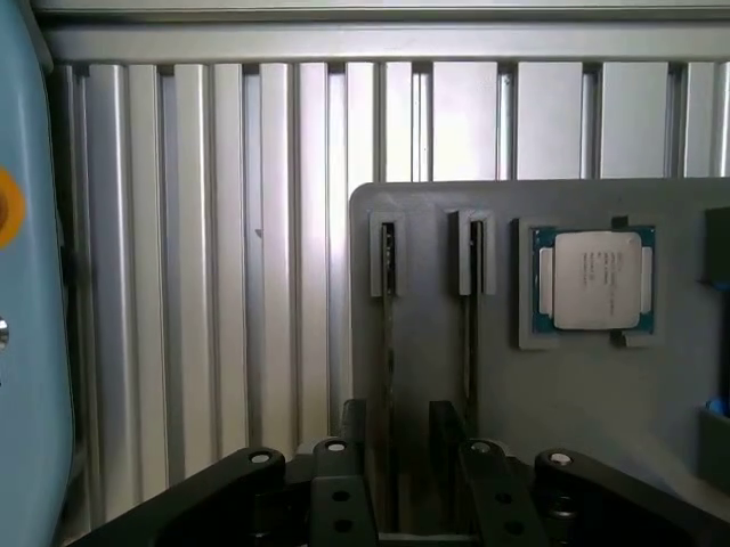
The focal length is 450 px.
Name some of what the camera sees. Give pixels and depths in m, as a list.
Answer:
- square silver processor chip (595, 280): 0.191 m
- grey holder tray (569, 386): 0.208 m

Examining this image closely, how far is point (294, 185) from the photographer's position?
21.1cm

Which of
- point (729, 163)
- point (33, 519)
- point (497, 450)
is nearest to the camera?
point (497, 450)

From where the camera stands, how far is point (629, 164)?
0.683 feet

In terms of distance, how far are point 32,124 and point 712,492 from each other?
33.6cm

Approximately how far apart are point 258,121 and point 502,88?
11.6 centimetres

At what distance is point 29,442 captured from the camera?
0.178m

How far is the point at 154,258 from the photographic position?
0.700 feet

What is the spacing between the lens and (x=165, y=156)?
21.2 cm

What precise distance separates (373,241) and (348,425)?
0.266 feet

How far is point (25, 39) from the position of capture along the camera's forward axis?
17.3cm

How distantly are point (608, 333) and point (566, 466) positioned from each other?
130 millimetres

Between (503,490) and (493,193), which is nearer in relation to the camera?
(503,490)

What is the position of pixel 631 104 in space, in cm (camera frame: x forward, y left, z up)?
(20.7, -12.5, 8.1)

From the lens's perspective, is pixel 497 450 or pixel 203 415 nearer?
pixel 497 450

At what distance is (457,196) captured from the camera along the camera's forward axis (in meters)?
0.203

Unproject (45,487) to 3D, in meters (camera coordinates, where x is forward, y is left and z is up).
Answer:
(0.180, 0.130, -0.085)

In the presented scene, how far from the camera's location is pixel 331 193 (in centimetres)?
21.1
